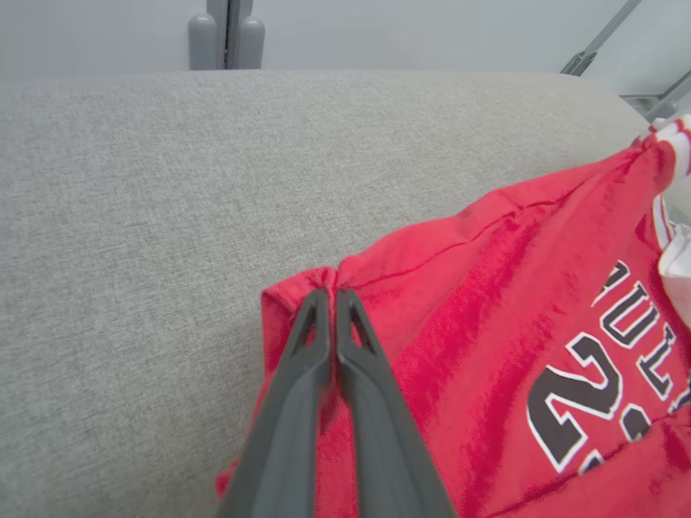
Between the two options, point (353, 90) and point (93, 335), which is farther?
point (353, 90)

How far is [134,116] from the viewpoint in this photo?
0.20 metres

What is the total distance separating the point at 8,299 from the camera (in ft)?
0.42

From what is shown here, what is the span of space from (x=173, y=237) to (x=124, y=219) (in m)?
0.02

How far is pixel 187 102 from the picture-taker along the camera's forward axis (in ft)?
0.72

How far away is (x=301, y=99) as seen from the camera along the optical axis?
0.26 meters

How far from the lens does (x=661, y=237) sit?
26.1 cm

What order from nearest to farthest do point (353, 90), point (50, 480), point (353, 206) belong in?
point (50, 480), point (353, 206), point (353, 90)

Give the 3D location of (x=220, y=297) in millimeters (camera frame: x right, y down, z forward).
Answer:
(-55, 17, 155)

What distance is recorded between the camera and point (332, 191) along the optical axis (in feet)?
0.70

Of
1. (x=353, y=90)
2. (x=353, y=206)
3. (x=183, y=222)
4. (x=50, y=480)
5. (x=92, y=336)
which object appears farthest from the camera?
(x=353, y=90)

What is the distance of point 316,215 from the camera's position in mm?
200

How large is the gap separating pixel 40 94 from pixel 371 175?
0.19 meters

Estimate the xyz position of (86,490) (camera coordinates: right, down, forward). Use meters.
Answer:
(-0.083, 0.074, 0.105)

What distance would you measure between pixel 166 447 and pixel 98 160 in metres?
0.14

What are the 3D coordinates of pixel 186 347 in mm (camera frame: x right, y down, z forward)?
(-64, 36, 139)

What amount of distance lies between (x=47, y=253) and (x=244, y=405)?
104 mm

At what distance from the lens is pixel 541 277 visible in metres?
0.20

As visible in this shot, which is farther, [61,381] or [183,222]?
[183,222]

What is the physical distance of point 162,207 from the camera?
0.17 meters

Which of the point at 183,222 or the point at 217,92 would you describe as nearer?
the point at 183,222

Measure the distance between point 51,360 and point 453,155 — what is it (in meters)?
0.28

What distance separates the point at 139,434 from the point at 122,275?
0.07 meters
